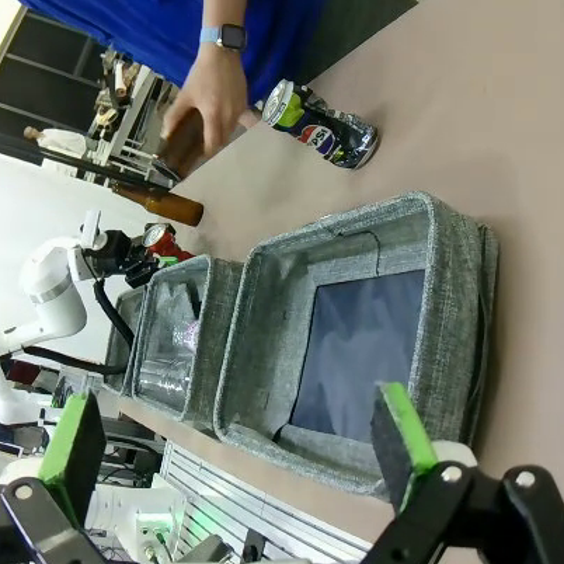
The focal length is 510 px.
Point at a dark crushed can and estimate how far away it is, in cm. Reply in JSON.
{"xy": [321, 128], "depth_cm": 54.1}
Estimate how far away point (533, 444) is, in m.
0.287
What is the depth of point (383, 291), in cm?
46.4
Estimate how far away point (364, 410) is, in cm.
44.3
